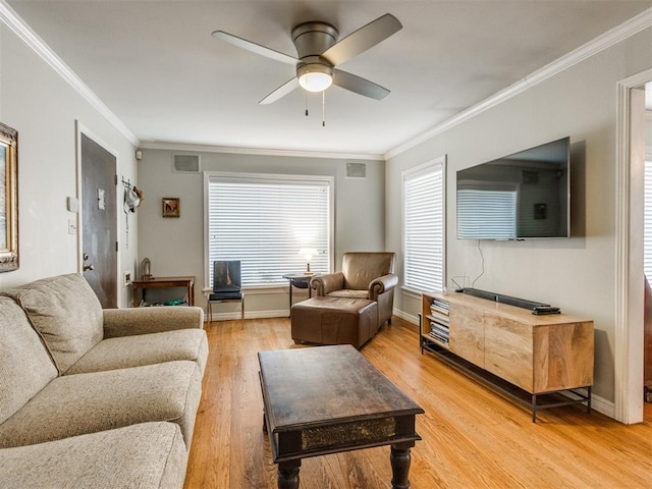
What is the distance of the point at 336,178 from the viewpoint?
541cm

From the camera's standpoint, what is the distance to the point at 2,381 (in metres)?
1.36

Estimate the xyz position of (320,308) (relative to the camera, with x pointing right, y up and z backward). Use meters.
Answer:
(-0.06, -0.66, -3.76)

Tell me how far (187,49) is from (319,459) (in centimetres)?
260

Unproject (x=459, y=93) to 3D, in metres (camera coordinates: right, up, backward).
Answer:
(1.16, 1.31, -3.13)

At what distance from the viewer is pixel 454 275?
3.89 meters

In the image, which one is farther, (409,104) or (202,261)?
(202,261)

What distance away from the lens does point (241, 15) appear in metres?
2.02

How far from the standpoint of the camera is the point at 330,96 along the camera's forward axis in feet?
10.5

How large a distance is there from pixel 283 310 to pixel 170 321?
2731 millimetres

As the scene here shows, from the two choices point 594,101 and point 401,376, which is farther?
point 401,376

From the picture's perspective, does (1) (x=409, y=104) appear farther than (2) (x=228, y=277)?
No

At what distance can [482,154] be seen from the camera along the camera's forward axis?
11.3 ft

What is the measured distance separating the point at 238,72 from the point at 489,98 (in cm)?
216

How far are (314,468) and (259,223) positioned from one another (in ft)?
12.2

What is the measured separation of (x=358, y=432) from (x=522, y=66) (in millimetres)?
2699

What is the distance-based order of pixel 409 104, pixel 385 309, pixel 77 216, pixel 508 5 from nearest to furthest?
1. pixel 508 5
2. pixel 77 216
3. pixel 409 104
4. pixel 385 309

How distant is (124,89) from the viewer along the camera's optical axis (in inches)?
119

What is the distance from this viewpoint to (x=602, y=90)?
2299 mm

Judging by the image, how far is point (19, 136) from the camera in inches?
82.3

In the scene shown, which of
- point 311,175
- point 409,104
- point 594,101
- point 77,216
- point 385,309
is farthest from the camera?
point 311,175

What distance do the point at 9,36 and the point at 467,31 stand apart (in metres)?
2.62

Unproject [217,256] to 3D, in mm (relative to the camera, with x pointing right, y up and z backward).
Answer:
(-1501, -162, -5016)
